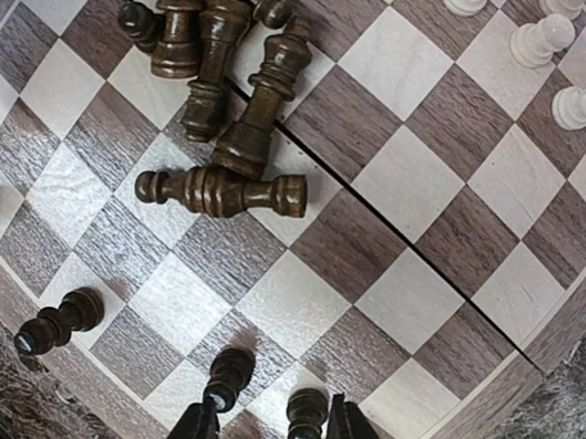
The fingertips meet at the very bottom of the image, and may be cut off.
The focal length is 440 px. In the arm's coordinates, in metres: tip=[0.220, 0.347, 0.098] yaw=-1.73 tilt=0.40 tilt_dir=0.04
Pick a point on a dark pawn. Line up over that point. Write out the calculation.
Dark pawn: pixel (81, 312)
Where the gripper would land: (286, 334)
Offset right in the picture ≈ -0.075 m
Offset up in the picture ≈ 0.006 m
Picture right, in the arm's axes = (cos(yaw), sin(yaw)) = (cos(-1.73), sin(-1.73)) = (-0.159, -0.987)
Picture up, in the arm's axes = (-sin(yaw), cos(yaw)) = (0.987, -0.159)
Move = offset right · picture right + offset up · picture up = -0.075 · (-0.159, -0.987) + 0.006 · (0.987, -0.159) = (0.018, 0.073) m
Target = tip + move = (0.220, 0.347) + (0.018, 0.073) = (0.238, 0.420) m
Distance to move = √(0.018² + 0.073²) = 0.075 m
Already lined up (within 0.02 m)? 0.075 ≥ 0.02, so no
